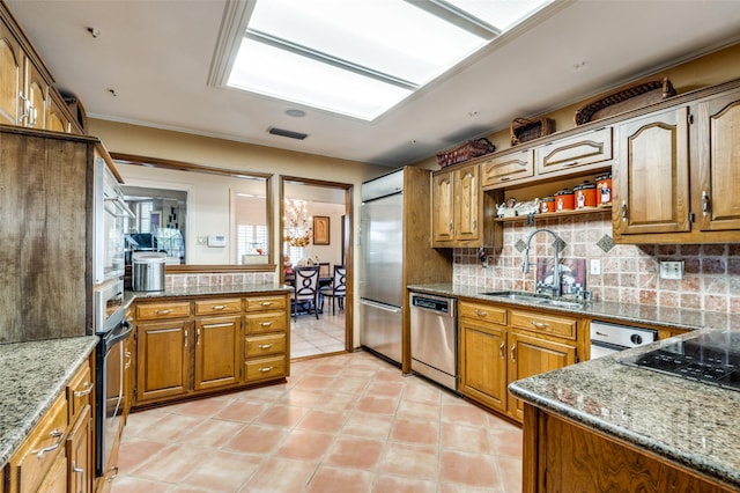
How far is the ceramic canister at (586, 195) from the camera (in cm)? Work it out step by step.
Edges: (587, 181), (587, 208)
Physical size: about 18.5 cm
Size in pixels = 208 - 181 = 27 px
Focal length: about 360 px
Depth = focal length * physical size / size in pixels = 360 * 18.5 / 27 = 246.7 cm
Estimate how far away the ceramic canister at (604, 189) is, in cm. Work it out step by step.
Edges: (603, 174), (604, 205)
Physical size: about 20.9 cm
Size in pixels = sqrt((604 - 603)^2 + (205 - 174)^2) = 31 px
Depth = focal length * physical size / size in pixels = 360 * 20.9 / 31 = 242.7 cm
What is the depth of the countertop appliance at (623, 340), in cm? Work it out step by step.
Edges: (589, 340), (657, 338)
Physical size: about 36.5 cm
Size in pixels = sqrt((657 - 589)^2 + (340 - 338)^2) = 68 px
Depth = focal length * physical size / size in pixels = 360 * 36.5 / 68 = 193.2 cm
